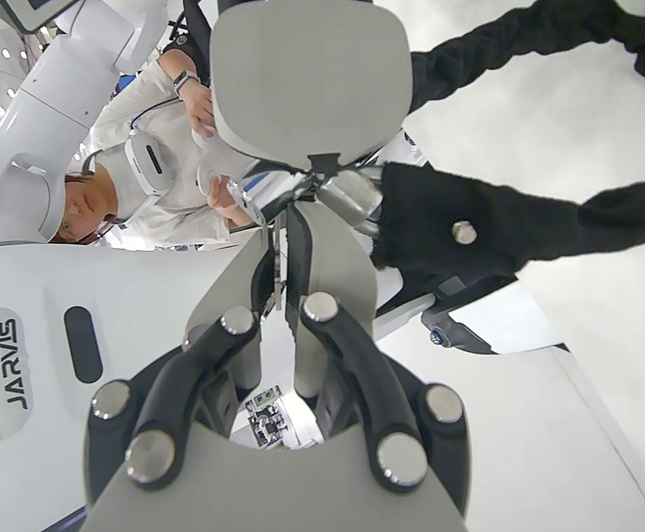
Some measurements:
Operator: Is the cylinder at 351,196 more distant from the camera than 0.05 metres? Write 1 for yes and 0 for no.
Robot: 1
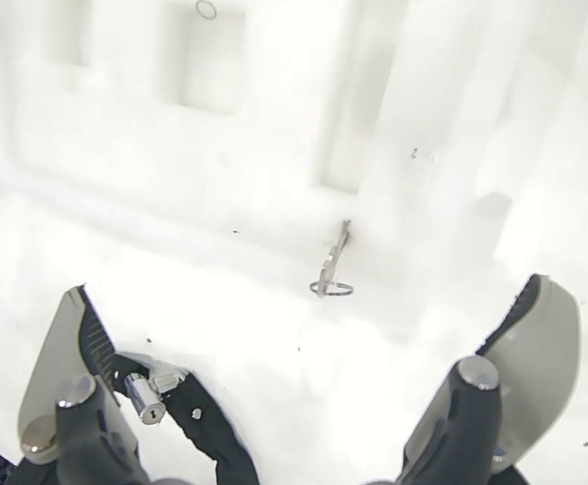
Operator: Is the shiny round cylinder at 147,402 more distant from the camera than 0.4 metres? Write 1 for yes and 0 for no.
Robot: 0
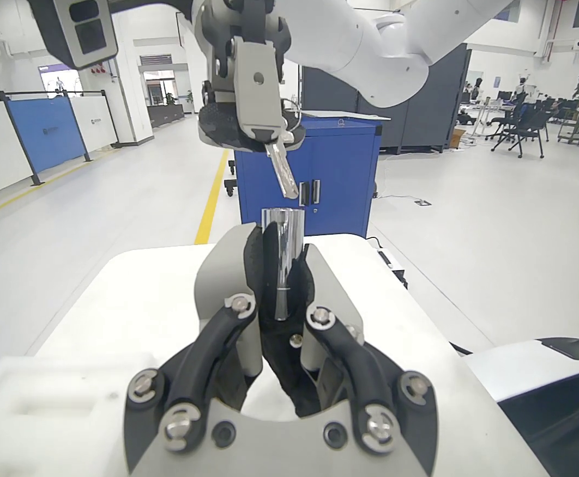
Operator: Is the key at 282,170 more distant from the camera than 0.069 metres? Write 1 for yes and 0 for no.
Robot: 1
